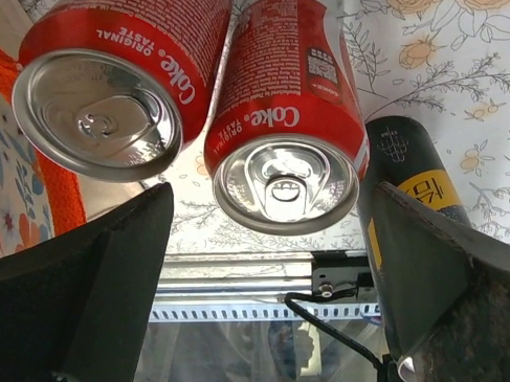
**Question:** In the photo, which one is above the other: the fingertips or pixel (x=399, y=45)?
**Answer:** Pixel (x=399, y=45)

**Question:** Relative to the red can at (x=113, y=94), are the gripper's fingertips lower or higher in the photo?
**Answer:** Lower

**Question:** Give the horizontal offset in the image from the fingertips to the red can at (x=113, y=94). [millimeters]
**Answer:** Left 49 mm

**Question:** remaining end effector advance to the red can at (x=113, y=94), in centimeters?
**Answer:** 0.9 cm

